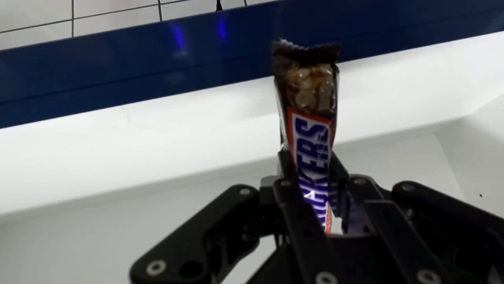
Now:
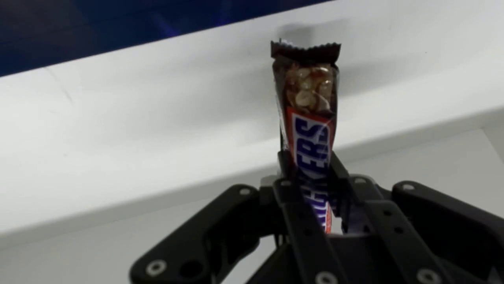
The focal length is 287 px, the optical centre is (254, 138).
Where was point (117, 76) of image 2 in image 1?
[162, 108]
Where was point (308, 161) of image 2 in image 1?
moved
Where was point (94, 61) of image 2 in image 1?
[151, 101]
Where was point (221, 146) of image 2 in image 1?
[223, 146]
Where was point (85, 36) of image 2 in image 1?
[145, 85]
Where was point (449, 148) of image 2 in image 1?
[405, 150]
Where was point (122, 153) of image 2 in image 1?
[150, 151]
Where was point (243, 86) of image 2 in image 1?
[243, 111]
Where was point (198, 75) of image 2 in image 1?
[213, 106]
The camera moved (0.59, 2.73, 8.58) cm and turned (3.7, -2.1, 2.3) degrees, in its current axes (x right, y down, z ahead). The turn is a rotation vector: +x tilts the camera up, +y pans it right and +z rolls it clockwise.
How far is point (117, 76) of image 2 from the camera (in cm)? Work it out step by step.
In image 1: (162, 108)
Lens distortion: small
Without the rotation = (162, 108) rotated by (-3.7, 2.1, -2.3) degrees = (173, 130)
Shift in x = 173 − 117 = 56 px
Pixels from centre = 173 − 254 = -81 px
Depth = (focal length × move right − pixels from centre × move ahead) / shift = (287 × 0.59 − (-81) × 8.58) / 56 = (169.33 − (-694.98)) / 56 = 864.31 / 56 = 15.4 cm
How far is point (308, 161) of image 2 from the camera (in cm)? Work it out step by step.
In image 1: it moved, so can't triangulate
Estimated depth ≈ 14.7 cm
